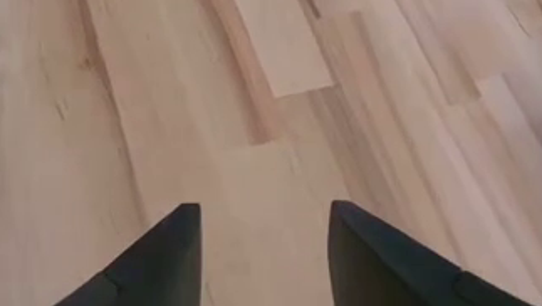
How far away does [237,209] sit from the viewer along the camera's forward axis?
0.30 metres

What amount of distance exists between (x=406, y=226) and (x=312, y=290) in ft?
0.23

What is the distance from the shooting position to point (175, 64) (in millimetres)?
323

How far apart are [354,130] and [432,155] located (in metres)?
0.05

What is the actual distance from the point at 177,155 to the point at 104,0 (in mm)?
114

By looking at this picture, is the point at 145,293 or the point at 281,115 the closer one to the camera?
the point at 145,293

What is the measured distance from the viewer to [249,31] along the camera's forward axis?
1.134 ft

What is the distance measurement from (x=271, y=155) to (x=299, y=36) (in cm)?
8.9

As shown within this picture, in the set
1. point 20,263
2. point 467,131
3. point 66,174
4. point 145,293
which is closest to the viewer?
point 145,293

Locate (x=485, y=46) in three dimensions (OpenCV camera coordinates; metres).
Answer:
(0.147, -0.074, 0.387)

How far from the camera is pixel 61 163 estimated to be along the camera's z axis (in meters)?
0.28

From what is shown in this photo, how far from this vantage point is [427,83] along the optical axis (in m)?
0.36

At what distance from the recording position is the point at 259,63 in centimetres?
33.8

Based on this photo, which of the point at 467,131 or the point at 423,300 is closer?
the point at 423,300

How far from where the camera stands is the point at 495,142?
35.5 cm

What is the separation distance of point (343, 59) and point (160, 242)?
28.9 cm

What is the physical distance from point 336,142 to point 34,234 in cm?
17.6

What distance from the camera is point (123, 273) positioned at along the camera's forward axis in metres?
0.07

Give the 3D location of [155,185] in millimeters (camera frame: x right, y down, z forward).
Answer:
(-63, 17, 290)

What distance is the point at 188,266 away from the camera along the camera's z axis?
7.8cm

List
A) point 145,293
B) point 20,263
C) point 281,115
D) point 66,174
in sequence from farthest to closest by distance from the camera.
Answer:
point 281,115 > point 66,174 > point 20,263 > point 145,293

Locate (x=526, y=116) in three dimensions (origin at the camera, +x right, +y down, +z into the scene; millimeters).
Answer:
(165, -24, 369)
